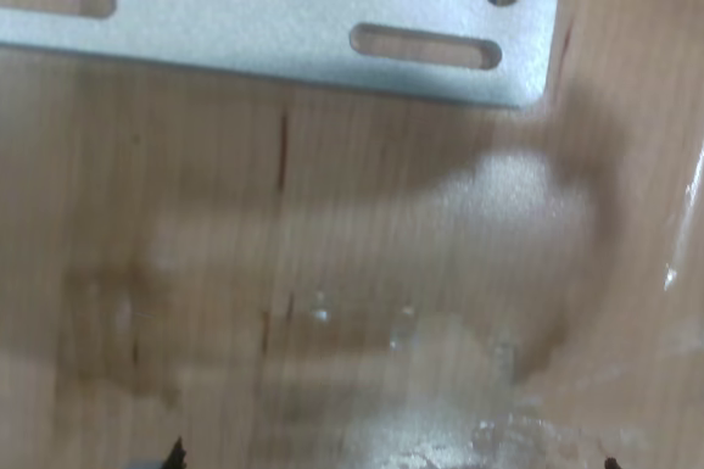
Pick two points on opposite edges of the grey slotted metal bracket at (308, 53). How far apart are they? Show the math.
True span: about 9.8 cm
Edge pixels: (90, 53), (549, 53)
Span in pixels = 549 - 90 = 459 px
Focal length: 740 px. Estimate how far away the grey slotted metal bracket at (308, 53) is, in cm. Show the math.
Distance = focal length * true span / span in pixels = 740 * 9.8 / 459 = 15.8 cm
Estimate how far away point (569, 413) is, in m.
0.191
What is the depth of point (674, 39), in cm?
17.1
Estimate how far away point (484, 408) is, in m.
0.188
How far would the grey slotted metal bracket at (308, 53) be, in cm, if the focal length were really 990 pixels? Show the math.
Distance = focal length * true span / span in pixels = 990 * 9.8 / 459 = 21.1 cm
